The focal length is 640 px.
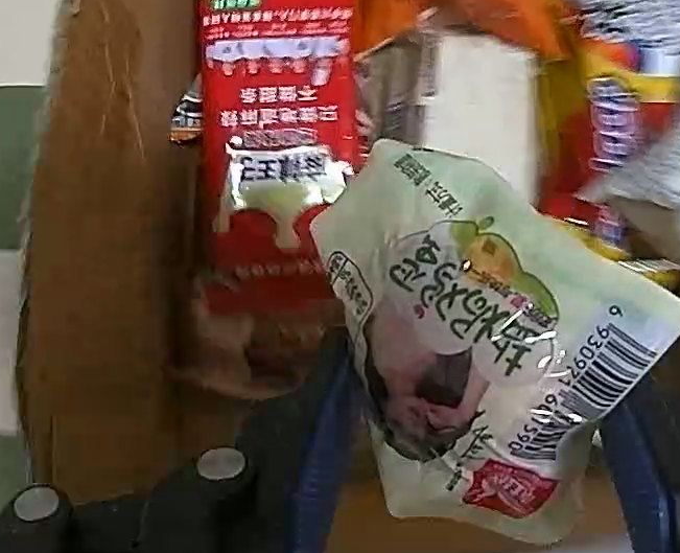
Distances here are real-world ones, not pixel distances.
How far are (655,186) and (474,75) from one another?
8.2 cm

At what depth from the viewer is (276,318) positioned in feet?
0.763

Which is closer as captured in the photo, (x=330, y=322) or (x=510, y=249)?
(x=510, y=249)

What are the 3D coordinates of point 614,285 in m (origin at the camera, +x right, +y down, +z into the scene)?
(0.038, 0.002, 0.084)

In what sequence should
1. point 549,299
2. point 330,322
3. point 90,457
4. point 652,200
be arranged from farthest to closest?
point 330,322, point 652,200, point 90,457, point 549,299

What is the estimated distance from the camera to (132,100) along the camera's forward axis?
0.199 metres

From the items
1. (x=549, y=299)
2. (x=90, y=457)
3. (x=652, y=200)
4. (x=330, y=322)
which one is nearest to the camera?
(x=549, y=299)

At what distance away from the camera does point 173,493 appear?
0.078m

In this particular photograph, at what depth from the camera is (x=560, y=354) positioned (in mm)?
87

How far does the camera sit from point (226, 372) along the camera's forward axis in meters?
0.236

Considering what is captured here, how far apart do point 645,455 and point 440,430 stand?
3.3cm

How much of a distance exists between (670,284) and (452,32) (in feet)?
0.419

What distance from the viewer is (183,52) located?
23.3 centimetres

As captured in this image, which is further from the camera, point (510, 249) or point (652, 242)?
point (652, 242)

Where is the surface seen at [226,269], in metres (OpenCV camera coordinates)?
(-0.041, -0.002, 0.227)

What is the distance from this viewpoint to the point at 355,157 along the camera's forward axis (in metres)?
0.223

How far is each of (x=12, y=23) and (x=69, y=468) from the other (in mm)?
222

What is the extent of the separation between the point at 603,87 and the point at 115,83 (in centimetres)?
18.1

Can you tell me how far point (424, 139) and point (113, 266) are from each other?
0.119m

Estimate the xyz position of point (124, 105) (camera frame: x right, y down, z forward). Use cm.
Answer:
(-7.2, -5.2, 19.4)

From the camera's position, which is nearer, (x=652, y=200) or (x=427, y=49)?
(x=652, y=200)

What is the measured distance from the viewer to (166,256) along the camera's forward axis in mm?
228

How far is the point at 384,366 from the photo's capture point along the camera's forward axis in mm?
103
